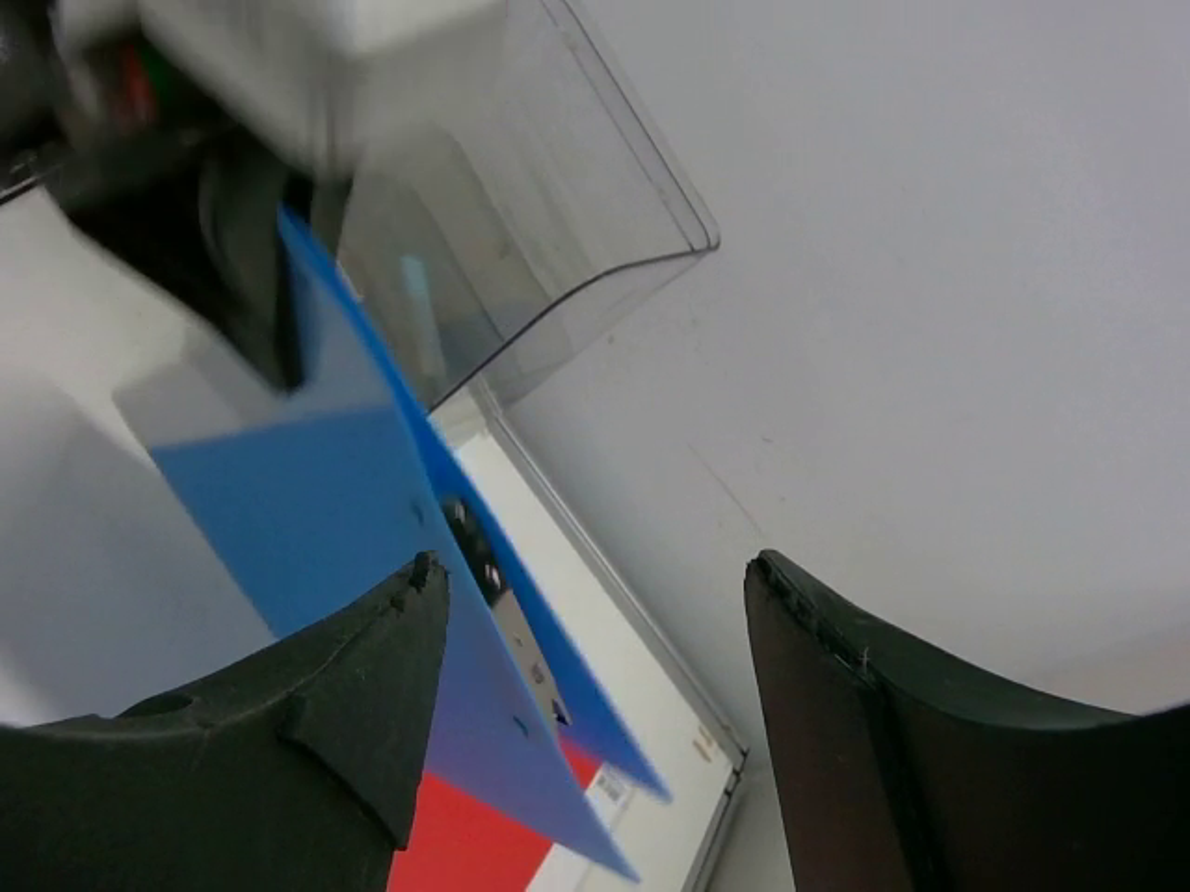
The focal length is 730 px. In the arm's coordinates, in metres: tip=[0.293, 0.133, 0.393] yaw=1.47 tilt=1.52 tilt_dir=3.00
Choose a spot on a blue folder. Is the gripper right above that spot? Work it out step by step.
Blue folder: at (335, 504)
Going straight down, the gripper lands at: (75, 847)
Offset right in the image: about -0.007 m (as if seen from straight overhead; perspective puts the point's pixel right of the landing spot)
Offset up in the image: about 0.080 m
Image right, in the arm's axes = (cos(yaw), sin(yaw)) = (cos(1.47), sin(1.47)) = (0.101, 0.995)
Image up, in the arm's axes = (-sin(yaw), cos(yaw)) = (-0.995, 0.101)
Move = offset right * image right + offset up * image up = -0.007 * (0.101, 0.995) + 0.080 * (-0.995, 0.101) = (-0.080, 0.001) m
New position = tip + move = (0.293, 0.133) + (-0.080, 0.001) = (0.213, 0.134) m
Distance to move = sqrt((-0.080)^2 + 0.001^2) = 0.080 m
Lined up (within 0.02 m)? 0.080 >= 0.02, so no
